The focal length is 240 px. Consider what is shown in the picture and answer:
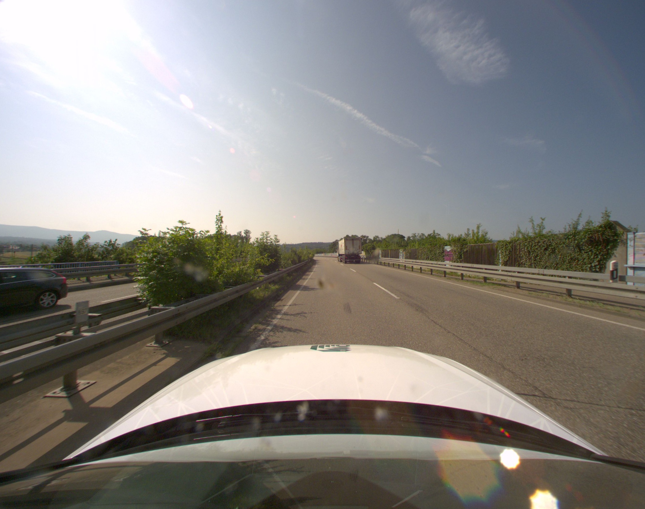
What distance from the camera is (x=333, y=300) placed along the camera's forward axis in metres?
8.11

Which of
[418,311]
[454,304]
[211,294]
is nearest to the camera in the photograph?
[211,294]

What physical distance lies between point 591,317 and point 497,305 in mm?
1769

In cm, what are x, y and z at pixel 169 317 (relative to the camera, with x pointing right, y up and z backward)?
(-249, -101, -382)

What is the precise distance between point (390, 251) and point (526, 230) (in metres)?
23.9

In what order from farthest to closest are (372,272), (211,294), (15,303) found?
1. (372,272)
2. (15,303)
3. (211,294)

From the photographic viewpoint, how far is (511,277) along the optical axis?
31.1ft

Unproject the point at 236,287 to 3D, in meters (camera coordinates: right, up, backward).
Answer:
(-2.37, -0.89, -6.27)

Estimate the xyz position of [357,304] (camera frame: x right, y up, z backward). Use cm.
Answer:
(92, -154, -727)

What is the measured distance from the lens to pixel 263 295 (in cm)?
819

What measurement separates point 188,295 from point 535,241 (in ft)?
48.8

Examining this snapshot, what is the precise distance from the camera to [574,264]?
32.6 ft

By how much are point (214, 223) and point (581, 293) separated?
11926mm

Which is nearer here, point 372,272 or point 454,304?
point 454,304

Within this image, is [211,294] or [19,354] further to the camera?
[211,294]

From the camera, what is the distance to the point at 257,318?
5.95 meters

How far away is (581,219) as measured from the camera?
10.8 meters

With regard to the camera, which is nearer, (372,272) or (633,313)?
(633,313)

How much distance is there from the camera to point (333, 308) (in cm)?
688

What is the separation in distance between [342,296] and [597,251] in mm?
9736

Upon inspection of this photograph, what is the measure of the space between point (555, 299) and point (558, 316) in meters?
1.98

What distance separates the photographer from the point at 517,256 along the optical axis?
13.1 m

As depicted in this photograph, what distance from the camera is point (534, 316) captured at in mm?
5531
